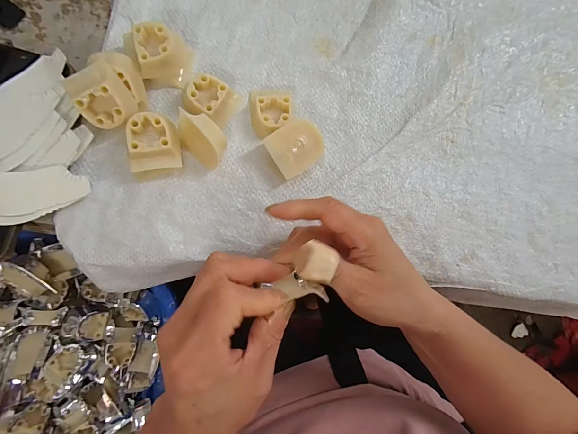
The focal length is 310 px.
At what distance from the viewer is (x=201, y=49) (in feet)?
0.910

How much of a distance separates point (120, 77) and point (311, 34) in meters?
0.173

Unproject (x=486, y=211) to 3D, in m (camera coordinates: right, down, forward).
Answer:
(0.188, -0.005, 0.296)

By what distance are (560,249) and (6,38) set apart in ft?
1.740

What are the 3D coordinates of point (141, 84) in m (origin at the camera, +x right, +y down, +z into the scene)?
(-0.120, -0.108, 0.253)

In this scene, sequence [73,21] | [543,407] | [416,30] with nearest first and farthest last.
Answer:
[543,407] < [73,21] < [416,30]

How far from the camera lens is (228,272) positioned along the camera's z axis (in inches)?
7.06

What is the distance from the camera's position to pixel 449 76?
30.1cm

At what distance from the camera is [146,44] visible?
248mm

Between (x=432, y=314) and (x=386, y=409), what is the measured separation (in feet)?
0.384

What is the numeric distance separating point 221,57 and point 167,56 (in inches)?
2.04

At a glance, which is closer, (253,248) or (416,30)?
(253,248)

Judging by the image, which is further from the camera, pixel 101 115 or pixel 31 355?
pixel 31 355

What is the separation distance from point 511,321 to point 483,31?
1.047 metres

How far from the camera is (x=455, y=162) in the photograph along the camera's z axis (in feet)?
0.980

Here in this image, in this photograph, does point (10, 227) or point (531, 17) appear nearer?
point (10, 227)

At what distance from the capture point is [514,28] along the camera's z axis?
32.1cm

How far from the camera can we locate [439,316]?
21.2 centimetres

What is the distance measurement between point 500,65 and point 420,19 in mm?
94

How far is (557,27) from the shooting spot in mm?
327

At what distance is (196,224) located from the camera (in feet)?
0.846

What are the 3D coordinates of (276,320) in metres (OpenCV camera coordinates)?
(-0.008, 0.062, 0.186)

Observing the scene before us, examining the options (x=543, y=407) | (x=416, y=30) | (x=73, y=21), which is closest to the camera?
(x=543, y=407)
